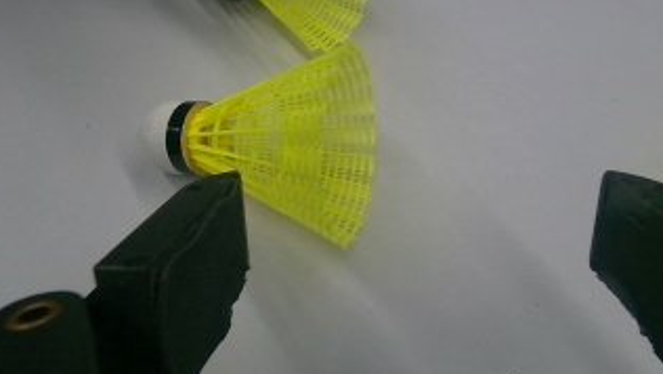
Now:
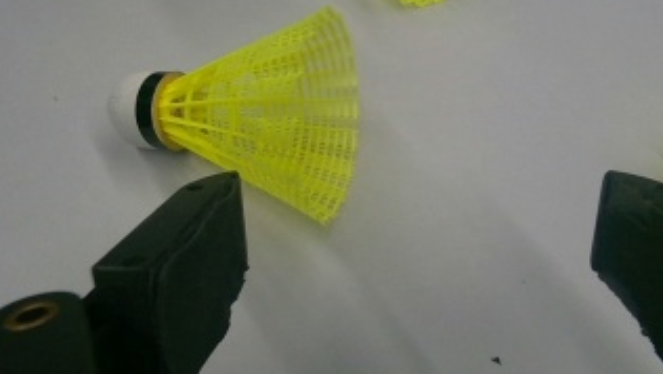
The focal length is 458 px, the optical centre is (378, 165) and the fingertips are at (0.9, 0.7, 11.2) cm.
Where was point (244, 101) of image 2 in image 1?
[269, 131]
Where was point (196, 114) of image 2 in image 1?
[223, 142]
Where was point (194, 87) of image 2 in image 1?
[221, 117]
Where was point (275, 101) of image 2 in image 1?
[298, 130]
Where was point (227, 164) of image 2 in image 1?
[252, 190]
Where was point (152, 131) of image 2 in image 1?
[180, 157]
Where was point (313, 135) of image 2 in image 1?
[332, 160]
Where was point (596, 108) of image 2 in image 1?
[605, 132]
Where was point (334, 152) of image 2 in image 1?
[353, 177]
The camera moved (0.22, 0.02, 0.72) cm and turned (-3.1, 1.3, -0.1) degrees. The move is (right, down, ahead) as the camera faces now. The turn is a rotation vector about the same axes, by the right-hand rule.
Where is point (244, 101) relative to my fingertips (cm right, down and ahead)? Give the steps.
In image 1: (269, 131)
Lens distortion: small, but the parallax is too slight for a reliable depth
Depth by eye ≈ 14.4 cm
Right of the camera = (x − centre x) × depth ÷ focal length = (244 − 378) × 14.4 ÷ 458 = -4.2 cm
Down from the camera = (y − centre y) × depth ÷ focal length = (101 − 165) × 14.4 ÷ 458 = -2.0 cm
From the fingertips = (right, down, depth) − fingertips = (-4.2, -2.0, 14.4) − (0.9, 0.7, 11.2) = (-5.1, -2.7, 3.2) cm
Is that point where the fingertips would close? no
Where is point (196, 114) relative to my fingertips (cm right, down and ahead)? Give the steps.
In image 1: (223, 142)
Lens distortion: small
Corrected for the turn = (223, 142) rotated by (3.1, -1.3, 0.1) degrees = (211, 116)
Parallax in x = 211 − 196 = 15 px
Pixels from centre = 211 − 378 = -167 px
Depth = (focal length × move right − pixels from centre × move ahead) ÷ parallax = (458 × 0.22 − (-167) × 0.72) ÷ 15 = (100.76 − (-120.24)) ÷ 15 = 221 ÷ 15 = 14.7 cm
Right of the camera = (x − centre x) × depth ÷ focal length = (196 − 378) × 14.7 ÷ 458 = -5.8 cm
Down from the camera = (y − centre y) × depth ÷ focal length = (114 − 165) × 14.7 ÷ 458 = -1.6 cm
From the fingertips = (right, down, depth) − fingertips = (-5.8, -1.6, 14.7) − (0.9, 0.7, 11.2) = (-6.7, -2.3, 3.5) cm
Is that point where the fingertips would close? no
